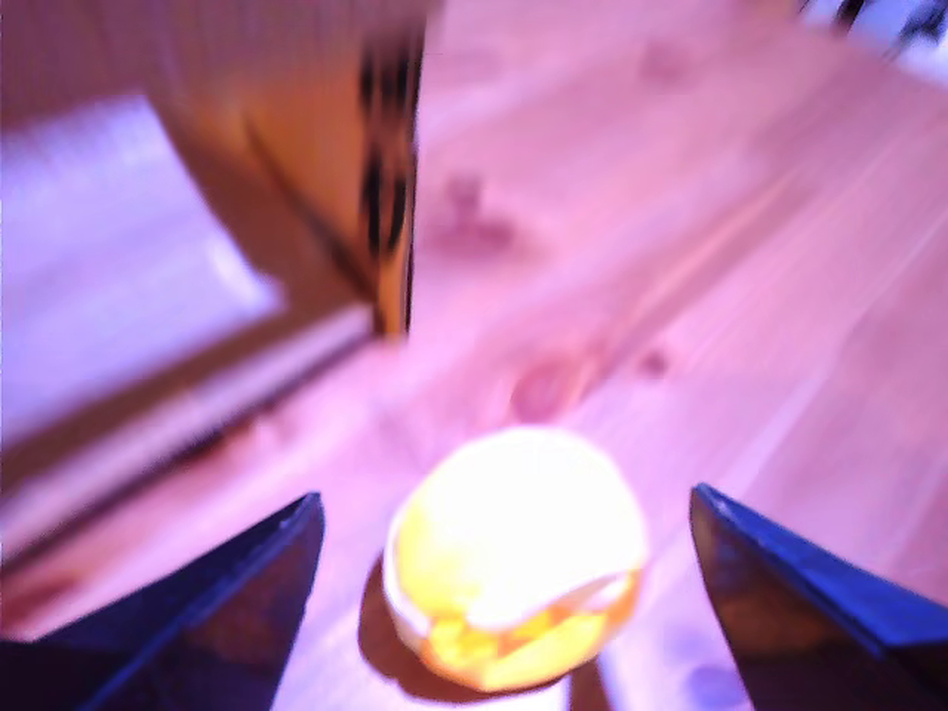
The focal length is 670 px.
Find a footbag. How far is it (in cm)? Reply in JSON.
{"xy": [514, 557], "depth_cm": 13.2}
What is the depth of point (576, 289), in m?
0.244
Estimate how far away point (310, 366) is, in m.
0.206
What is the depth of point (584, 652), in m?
0.144
